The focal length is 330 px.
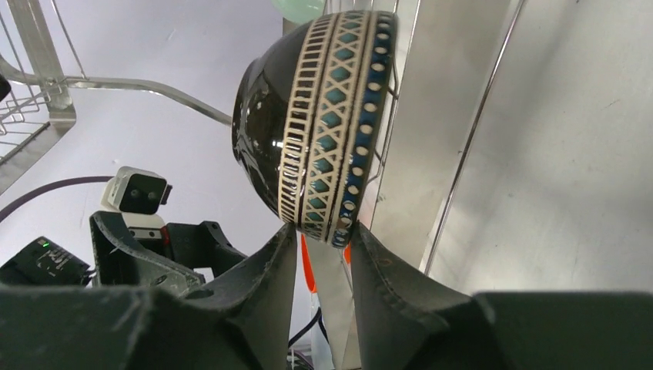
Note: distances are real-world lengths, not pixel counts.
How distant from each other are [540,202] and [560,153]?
2.4 cm

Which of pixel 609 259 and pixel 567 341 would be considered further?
pixel 609 259

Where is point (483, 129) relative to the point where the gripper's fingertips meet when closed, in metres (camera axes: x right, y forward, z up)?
(0.088, 0.035, 0.050)

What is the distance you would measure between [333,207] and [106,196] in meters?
0.27

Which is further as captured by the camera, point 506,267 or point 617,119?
point 506,267

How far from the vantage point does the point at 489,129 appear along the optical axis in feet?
0.59

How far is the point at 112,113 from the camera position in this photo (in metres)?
0.54

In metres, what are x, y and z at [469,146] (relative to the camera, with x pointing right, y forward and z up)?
(0.084, 0.195, 0.025)

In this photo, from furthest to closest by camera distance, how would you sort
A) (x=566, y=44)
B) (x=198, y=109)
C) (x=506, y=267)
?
(x=198, y=109) → (x=506, y=267) → (x=566, y=44)

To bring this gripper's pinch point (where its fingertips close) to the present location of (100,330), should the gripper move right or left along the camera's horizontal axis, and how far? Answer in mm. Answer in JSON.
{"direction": "left", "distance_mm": 20}

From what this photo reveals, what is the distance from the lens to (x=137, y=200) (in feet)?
1.03

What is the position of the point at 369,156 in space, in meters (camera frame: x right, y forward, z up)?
(0.014, 0.113, 0.011)

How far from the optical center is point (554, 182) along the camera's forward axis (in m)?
0.14

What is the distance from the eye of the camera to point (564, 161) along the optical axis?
0.449 ft

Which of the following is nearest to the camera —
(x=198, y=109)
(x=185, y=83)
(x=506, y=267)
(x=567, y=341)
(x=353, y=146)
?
(x=567, y=341)

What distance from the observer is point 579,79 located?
0.424ft

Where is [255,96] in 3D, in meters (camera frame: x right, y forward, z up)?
(-0.028, 0.128, 0.035)

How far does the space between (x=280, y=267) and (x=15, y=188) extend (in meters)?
0.66

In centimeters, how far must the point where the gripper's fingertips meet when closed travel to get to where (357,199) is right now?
3.6

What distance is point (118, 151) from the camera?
22.01 inches

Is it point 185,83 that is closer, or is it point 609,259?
point 609,259

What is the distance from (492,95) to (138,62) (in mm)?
539

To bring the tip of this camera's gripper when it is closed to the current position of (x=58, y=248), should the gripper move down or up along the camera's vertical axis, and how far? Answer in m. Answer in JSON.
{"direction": "down", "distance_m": 0.037}

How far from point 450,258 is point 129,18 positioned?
0.56m

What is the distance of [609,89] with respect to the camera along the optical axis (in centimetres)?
11.9

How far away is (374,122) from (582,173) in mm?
88

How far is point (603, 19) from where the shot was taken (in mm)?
120
